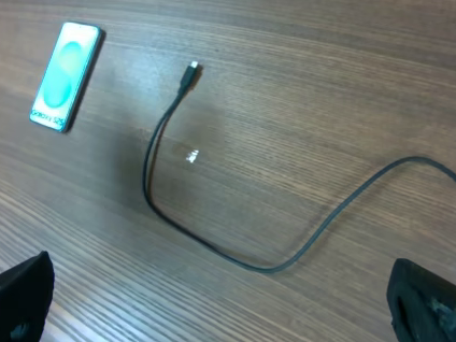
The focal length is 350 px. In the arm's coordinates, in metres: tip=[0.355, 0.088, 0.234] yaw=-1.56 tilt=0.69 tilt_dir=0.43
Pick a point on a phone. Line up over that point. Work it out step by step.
Phone: pixel (68, 71)
Going straight down, the gripper lands at: (307, 234)
Gap right in the picture ≈ -0.298 m
Gap up in the picture ≈ 0.201 m
Picture right, in the arm's axes = (cos(yaw), sin(yaw)) = (cos(-1.56), sin(-1.56)) = (0.011, -1.000)
Picture up, in the arm's axes = (-sin(yaw), cos(yaw)) = (1.000, 0.011)
Move = gap right · picture right + gap up · picture up = -0.298 · (0.011, -1.000) + 0.201 · (1.000, 0.011) = (0.198, 0.300) m
New position = tip + move = (0.355, 0.088) + (0.198, 0.300) = (0.553, 0.388) m
Length of the move = √(0.198² + 0.300²) = 0.359 m
Lined up before moving (within 0.02 m)? 0.359 ≥ 0.02, so no
